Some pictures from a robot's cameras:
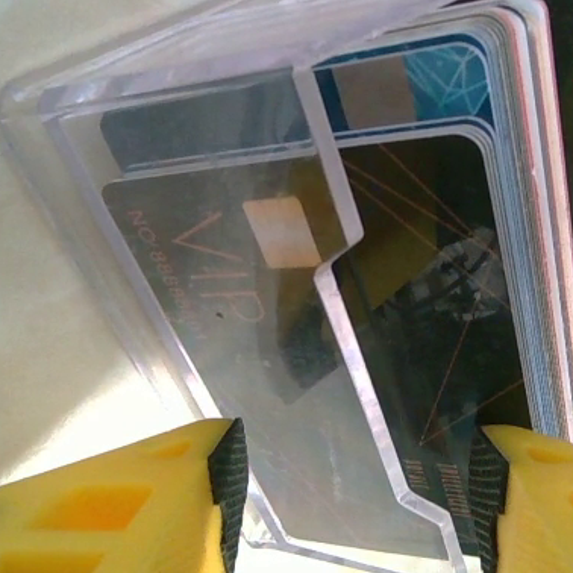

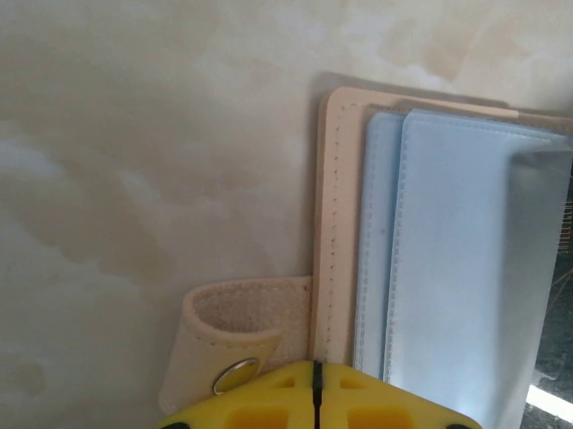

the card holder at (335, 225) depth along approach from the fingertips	1.2 centimeters
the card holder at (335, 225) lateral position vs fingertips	right by 0.4 centimeters
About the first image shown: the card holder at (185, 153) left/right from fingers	left by 2.3 centimeters
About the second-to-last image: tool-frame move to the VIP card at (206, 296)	left by 2.3 centimeters / up by 2.3 centimeters / forward by 0.8 centimeters
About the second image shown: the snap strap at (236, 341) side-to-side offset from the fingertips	left by 1.6 centimeters
